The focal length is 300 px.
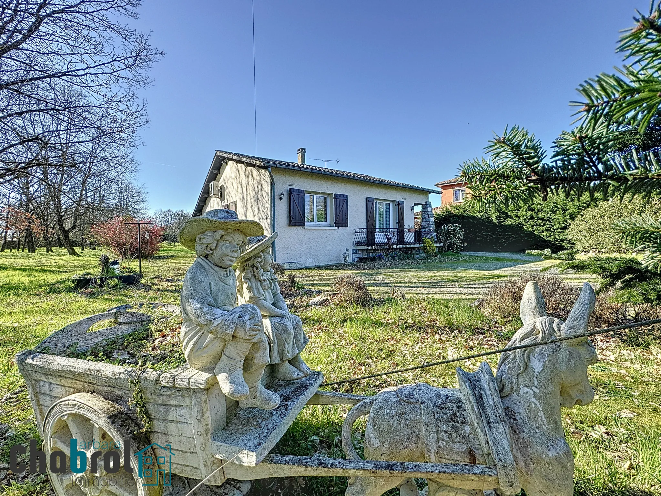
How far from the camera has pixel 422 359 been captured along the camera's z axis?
3885 millimetres

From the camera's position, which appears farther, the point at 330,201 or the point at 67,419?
the point at 330,201

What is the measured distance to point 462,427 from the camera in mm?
1350

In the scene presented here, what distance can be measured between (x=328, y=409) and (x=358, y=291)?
363 centimetres

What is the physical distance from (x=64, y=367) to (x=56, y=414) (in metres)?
0.27

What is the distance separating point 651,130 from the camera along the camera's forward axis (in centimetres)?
112

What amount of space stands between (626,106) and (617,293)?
3072mm

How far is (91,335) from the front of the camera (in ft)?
9.30

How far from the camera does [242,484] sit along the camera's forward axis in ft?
6.06

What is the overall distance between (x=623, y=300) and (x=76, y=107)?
10160 mm

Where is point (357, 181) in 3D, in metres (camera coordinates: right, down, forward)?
(1.37, -3.34, 15.03)

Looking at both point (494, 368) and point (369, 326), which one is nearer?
point (494, 368)

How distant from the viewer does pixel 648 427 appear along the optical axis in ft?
7.93

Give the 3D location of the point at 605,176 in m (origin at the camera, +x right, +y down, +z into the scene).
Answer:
(0.96, -0.25, 1.04)

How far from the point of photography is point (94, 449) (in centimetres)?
162

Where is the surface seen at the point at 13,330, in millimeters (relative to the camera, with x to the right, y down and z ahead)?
(-4967, 1295, 4688)

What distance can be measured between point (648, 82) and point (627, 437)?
2890mm

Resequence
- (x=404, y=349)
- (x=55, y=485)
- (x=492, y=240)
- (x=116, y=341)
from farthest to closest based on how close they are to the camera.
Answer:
(x=492, y=240), (x=404, y=349), (x=116, y=341), (x=55, y=485)

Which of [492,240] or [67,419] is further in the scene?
[492,240]

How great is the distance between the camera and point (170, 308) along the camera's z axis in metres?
3.61

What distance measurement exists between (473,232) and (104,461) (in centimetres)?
2375

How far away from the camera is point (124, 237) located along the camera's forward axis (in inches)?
579

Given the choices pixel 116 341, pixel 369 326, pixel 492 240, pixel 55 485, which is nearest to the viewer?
pixel 55 485
